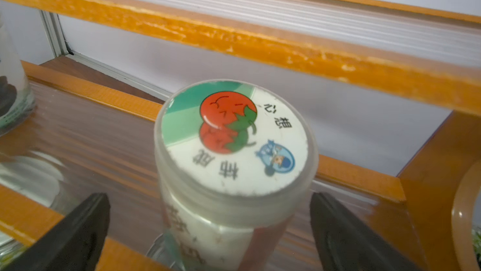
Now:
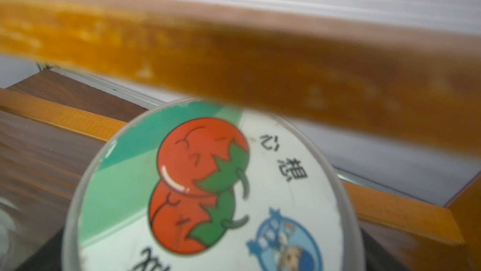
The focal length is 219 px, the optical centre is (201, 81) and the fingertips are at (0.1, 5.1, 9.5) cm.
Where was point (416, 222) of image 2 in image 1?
[373, 185]
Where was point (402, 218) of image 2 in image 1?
[363, 182]
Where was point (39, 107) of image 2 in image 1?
[79, 84]
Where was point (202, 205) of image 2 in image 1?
[229, 135]
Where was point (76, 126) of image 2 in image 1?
[111, 101]
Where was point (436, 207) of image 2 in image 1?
[390, 176]
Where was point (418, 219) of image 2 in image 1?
[375, 183]
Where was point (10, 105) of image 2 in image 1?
[55, 82]
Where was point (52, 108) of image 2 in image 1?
[90, 86]
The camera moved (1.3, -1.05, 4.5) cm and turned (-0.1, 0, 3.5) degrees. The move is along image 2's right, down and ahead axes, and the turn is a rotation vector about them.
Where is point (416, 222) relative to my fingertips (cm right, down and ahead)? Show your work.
Same point in image 1: (373, 185)
Lens distortion: small
Without the rotation = (373, 185) rotated by (0.1, 0, -3.5) degrees = (379, 174)
Disparity in y = 174 − 222 = -48 px
Pixels from centre = 174 − 81 = 93 px
Depth = (focal length × move down − pixels from centre × move ahead) / disparity = (219 × (-1.05) − 93 × 4.5) / (-48) = (-229.95 − 418.5) / (-48) = -648.45 / (-48) = 13.5 cm
Right of the camera ≈ 13.4 cm
Down from the camera ≈ 8.1 cm
From the fingertips = (right, down, depth) − fingertips = (13.4, 8.1, 13.5) − (0.1, 5.1, 9.5) = (13.3, 3.0, 4.0) cm
Between the fingers? no
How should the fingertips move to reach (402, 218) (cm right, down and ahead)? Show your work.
Same point in image 1: (363, 182)
Lens distortion: small
Without the rotation = (363, 182) rotated by (0.1, 0, -3.5) degrees = (369, 171)
Disparity in y = 171 − 218 = -47 px
Pixels from centre = 171 − 81 = 90 px
Depth = (focal length × move down − pixels from centre × move ahead) / disparity = (219 × (-1.05) − 90 × 4.5) / (-47) = (-229.95 − 405) / (-47) = -634.95 / (-47) = 13.5 cm
Right of the camera ≈ 12.4 cm
Down from the camera ≈ 7.9 cm
From the fingertips = (right, down, depth) − fingertips = (12.4, 7.9, 13.5) − (0.1, 5.1, 9.5) = (12.3, 2.8, 4.0) cm
Between the fingers? no
